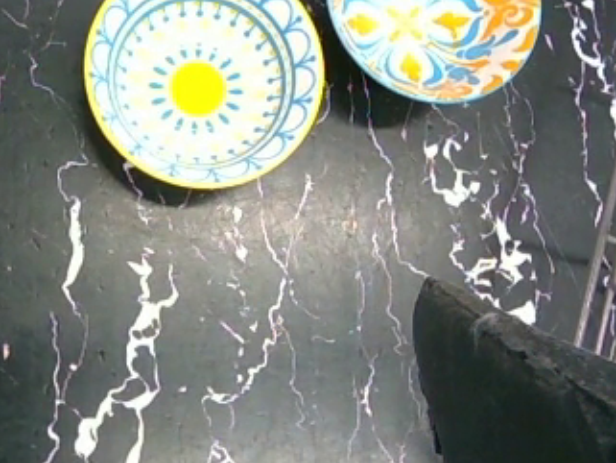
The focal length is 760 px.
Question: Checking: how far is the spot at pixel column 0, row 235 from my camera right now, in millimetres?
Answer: Approximately 391 mm.

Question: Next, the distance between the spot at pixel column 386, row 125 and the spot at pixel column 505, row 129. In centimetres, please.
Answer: My estimate is 7.6 cm.

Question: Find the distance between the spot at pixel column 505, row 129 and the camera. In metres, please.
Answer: I'd say 0.478 m.

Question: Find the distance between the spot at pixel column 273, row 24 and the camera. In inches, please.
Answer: 15.7 in, roughly.

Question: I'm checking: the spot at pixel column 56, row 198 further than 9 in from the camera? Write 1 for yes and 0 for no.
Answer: 1

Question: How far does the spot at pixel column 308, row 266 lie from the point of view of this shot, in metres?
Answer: 0.438 m, roughly.

